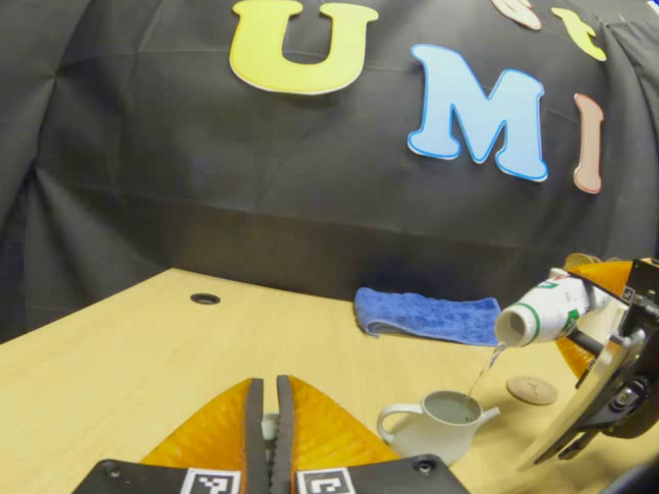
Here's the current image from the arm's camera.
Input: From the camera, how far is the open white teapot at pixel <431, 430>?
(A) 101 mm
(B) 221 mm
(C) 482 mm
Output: (B)
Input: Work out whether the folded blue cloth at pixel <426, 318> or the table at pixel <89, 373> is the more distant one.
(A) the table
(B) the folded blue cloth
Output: (B)
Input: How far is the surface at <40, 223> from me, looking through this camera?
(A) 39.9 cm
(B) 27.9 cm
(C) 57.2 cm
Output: (C)
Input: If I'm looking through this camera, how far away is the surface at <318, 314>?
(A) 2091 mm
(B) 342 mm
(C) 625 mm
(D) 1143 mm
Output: (C)
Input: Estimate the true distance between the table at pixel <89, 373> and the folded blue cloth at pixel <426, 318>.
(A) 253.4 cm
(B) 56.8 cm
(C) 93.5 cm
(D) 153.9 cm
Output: (B)
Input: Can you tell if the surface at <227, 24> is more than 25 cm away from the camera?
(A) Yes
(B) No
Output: (A)
